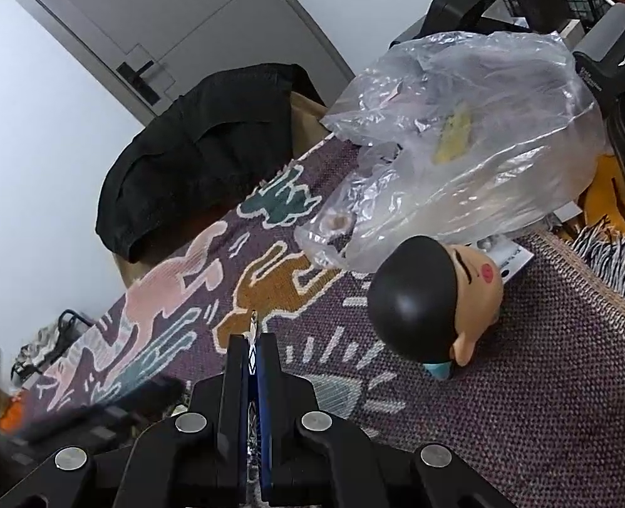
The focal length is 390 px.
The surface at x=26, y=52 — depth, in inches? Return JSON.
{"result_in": 45.7}
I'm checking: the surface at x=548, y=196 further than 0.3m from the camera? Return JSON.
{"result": false}
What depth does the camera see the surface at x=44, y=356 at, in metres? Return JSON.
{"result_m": 1.639}
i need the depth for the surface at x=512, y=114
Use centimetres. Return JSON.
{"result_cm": 18.7}
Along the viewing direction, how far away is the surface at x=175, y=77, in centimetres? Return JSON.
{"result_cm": 145.3}
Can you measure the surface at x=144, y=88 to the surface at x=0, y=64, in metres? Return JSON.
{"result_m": 0.720}
